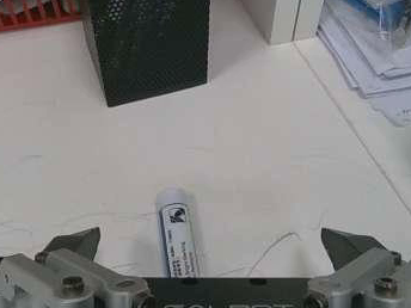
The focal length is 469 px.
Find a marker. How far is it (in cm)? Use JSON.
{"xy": [177, 239], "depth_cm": 23.1}
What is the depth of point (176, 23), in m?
0.28
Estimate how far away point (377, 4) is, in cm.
34.0
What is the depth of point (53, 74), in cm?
33.6
